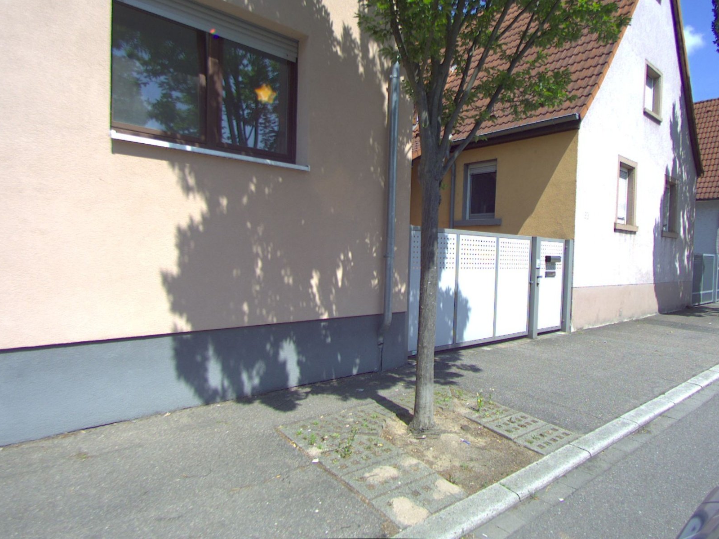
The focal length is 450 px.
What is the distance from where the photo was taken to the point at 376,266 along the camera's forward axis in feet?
17.2

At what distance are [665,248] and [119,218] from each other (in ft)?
42.6

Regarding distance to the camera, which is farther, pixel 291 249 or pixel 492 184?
pixel 492 184

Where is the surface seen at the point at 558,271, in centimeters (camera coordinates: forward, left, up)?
(842, -382, -4)

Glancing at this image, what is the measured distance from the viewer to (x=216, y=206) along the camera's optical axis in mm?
4025

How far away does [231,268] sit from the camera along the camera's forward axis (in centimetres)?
414

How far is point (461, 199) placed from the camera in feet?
35.1

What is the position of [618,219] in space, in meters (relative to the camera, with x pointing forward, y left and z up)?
(10.16, -6.02, 1.11)

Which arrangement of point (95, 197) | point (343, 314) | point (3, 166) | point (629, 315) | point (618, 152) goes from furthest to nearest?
1. point (629, 315)
2. point (618, 152)
3. point (343, 314)
4. point (95, 197)
5. point (3, 166)

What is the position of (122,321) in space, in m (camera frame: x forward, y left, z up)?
(3.57, 1.86, -0.39)

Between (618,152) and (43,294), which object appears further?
(618,152)

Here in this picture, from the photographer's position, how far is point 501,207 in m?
9.88

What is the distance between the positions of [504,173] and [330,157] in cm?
626

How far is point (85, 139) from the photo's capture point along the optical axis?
11.0ft

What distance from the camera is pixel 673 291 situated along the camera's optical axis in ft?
40.5

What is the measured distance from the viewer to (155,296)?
3744 mm

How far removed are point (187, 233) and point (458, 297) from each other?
4013mm

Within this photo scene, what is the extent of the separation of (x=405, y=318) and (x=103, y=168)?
11.8 ft

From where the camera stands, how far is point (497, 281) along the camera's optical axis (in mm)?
7144

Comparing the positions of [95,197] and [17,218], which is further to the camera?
[95,197]

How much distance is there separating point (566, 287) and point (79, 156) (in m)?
8.11

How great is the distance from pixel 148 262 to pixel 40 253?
2.37 feet

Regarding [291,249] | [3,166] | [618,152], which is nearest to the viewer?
[3,166]
